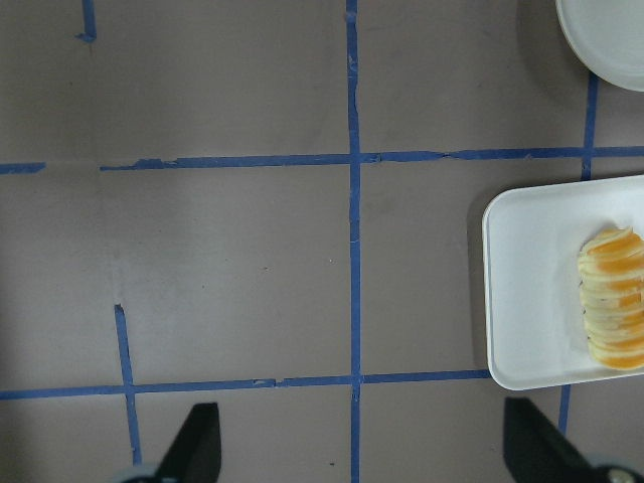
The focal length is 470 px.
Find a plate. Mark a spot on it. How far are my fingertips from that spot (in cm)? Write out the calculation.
Where the fingertips would meet: at (358, 410), depth ≈ 16.0 cm
Plate: at (537, 226), depth ≈ 48.5 cm
Ahead = object depth - fingertip depth = 48.5 - 16.0 = 32.5 cm
Right of the fingertips ≈ 21.0 cm
Down from the fingertips ≈ -7.3 cm
Distance = √(ahead² + right² + down²) = √(32.5² + 21.0² + (-7.3)²) = 39.4 cm
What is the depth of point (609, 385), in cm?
52.7
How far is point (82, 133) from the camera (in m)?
0.447
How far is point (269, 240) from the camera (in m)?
0.477
